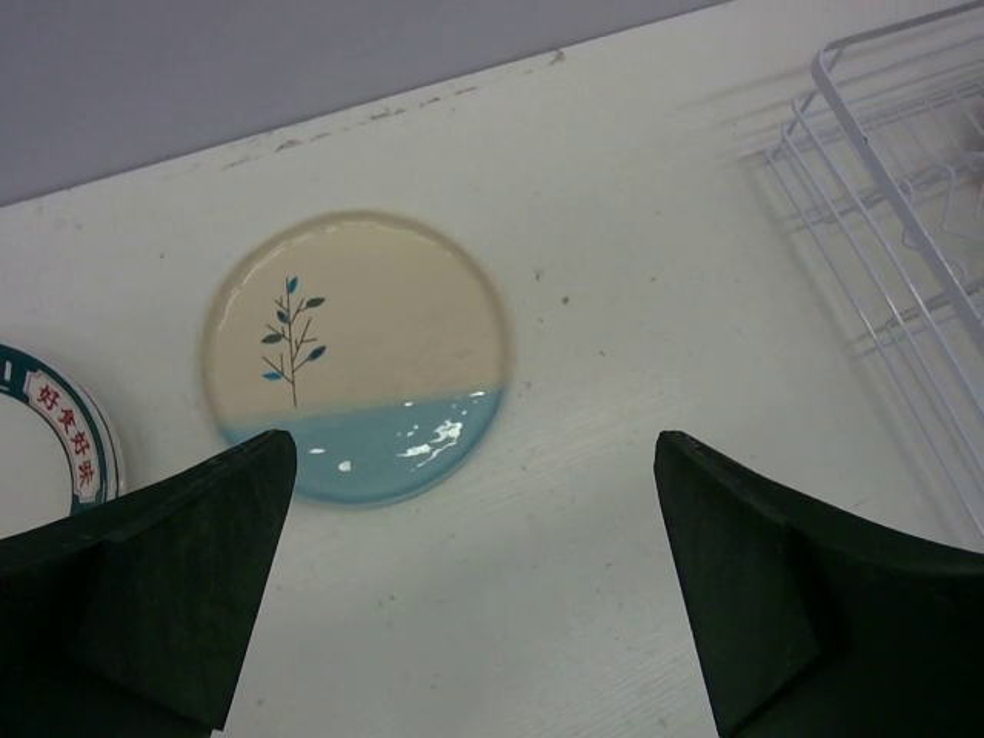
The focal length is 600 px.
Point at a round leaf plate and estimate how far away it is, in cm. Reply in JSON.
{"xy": [357, 359], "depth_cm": 40.9}
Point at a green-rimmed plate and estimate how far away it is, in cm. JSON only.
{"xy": [54, 438], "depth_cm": 36.1}
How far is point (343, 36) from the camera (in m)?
0.401
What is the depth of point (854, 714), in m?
0.072
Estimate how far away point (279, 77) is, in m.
0.410
